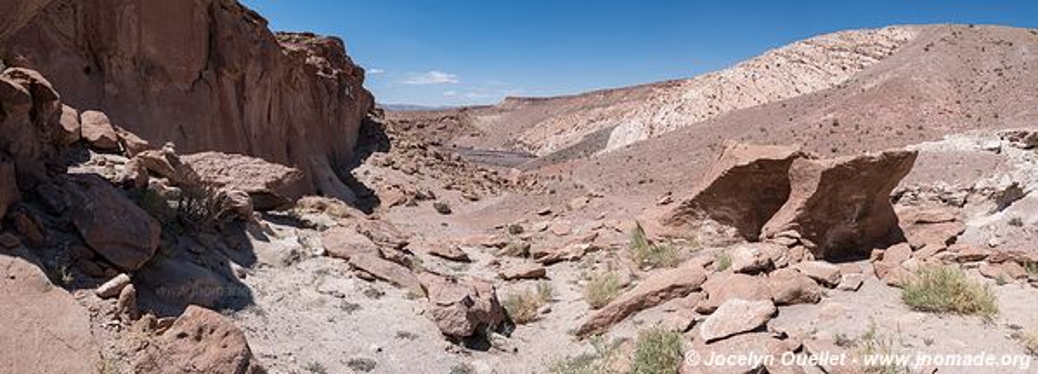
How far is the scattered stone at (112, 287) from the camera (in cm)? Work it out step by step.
Endpoints: (97, 295), (129, 275)
Actual size ≈ 31.6 cm
Size in pixels = √((129 - 97)² + (295 - 275)²) = 38 px
Focal length ≈ 640 px
Distance from the camera = focal length × actual size / size in pixels = 640 × 31.6 / 38 = 532.2 cm
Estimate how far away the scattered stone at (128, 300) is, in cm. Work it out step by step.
Endpoints: (125, 285), (128, 322)
Actual size ≈ 29.7 cm
Size in pixels = √((128 - 125)² + (322 - 285)²) = 37 px
Distance from the camera = focal length × actual size / size in pixels = 640 × 29.7 / 37 = 513.7 cm
